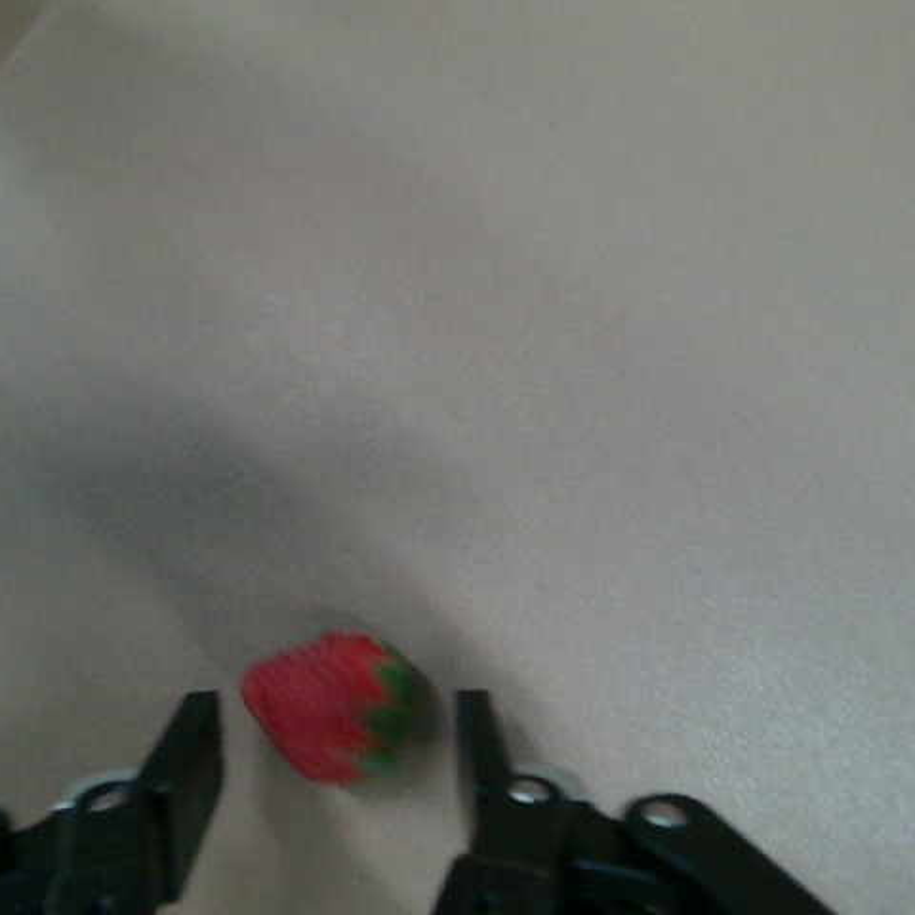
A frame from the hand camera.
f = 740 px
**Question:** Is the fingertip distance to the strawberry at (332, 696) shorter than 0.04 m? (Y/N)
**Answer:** Y

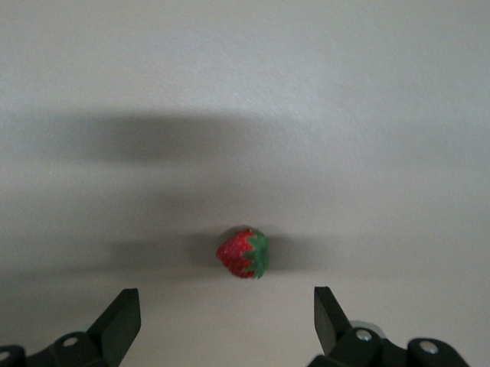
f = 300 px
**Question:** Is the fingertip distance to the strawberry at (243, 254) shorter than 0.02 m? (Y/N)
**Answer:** N

